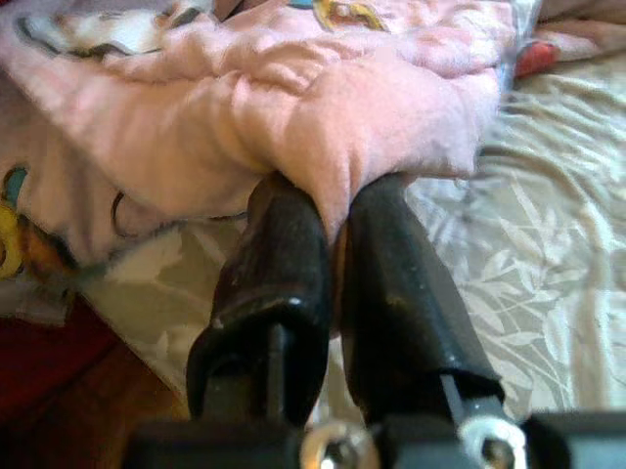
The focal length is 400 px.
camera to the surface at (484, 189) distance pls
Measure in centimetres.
38.5
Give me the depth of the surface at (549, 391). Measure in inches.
12.0
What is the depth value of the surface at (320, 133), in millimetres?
68
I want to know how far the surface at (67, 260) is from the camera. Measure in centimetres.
32.0
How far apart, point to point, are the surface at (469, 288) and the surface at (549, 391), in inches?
3.8
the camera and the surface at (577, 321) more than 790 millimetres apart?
No
